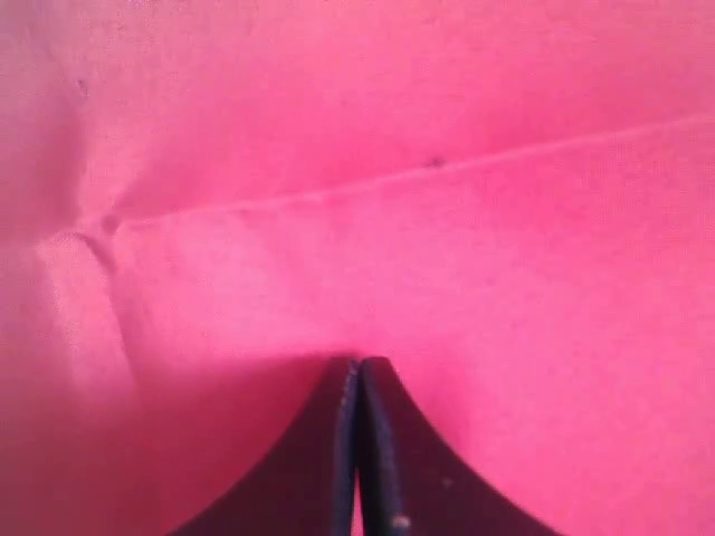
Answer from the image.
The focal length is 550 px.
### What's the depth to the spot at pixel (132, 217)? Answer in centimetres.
11.9 centimetres

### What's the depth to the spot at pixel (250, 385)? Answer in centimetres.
11.7 centimetres

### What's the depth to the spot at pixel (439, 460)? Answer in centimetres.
7.8 centimetres

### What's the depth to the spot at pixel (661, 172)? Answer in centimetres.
12.0 centimetres

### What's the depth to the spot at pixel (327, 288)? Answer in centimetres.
11.8 centimetres

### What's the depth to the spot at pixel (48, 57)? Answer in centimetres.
12.0 centimetres

